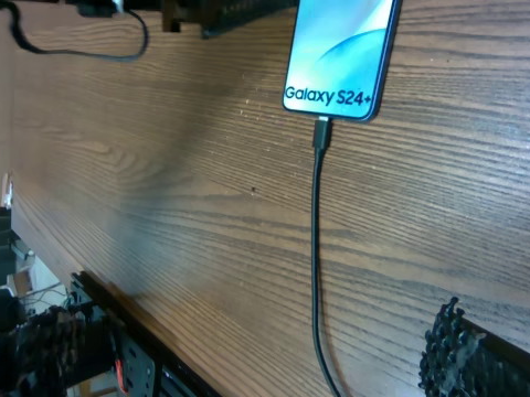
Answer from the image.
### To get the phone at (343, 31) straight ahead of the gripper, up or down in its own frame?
up

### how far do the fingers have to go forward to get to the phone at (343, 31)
19.0 cm

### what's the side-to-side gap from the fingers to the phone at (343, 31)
right by 5.6 cm

